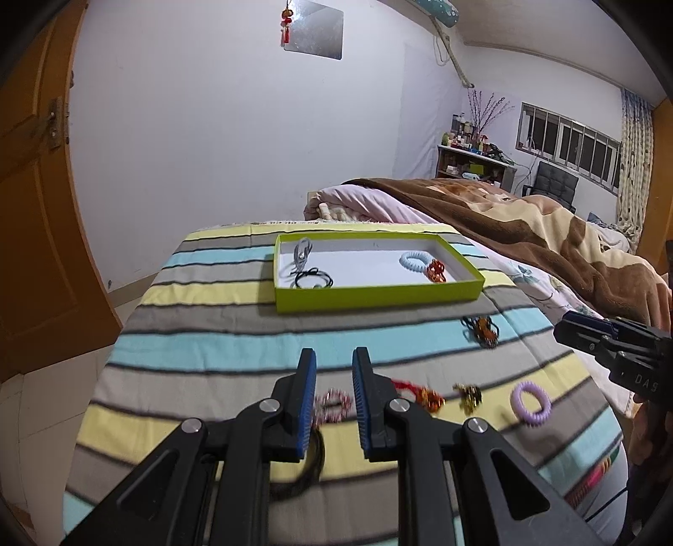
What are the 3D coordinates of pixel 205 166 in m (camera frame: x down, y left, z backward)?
(-0.583, 0.608, -1.027)

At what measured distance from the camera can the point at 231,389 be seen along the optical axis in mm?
201

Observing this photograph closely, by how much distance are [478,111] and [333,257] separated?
2.772 meters

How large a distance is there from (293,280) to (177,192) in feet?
3.447

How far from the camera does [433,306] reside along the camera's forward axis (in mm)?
312

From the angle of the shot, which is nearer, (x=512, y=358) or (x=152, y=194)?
(x=512, y=358)

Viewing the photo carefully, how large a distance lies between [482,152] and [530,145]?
557mm

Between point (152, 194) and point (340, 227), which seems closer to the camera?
point (340, 227)

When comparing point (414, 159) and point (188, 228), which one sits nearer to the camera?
point (188, 228)

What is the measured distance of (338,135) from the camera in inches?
54.87

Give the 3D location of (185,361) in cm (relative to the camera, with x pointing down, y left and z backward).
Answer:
(7.2, 14.4, -21.7)

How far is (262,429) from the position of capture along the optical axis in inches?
2.58

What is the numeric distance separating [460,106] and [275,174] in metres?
2.243

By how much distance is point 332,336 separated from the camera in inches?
10.41

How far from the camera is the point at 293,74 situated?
3.324ft

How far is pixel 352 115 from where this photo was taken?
4.510 feet

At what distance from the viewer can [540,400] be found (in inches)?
7.34

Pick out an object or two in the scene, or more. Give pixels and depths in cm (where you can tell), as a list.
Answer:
- pink beaded ring (333, 403)
- green tray (379, 292): 28.9 cm
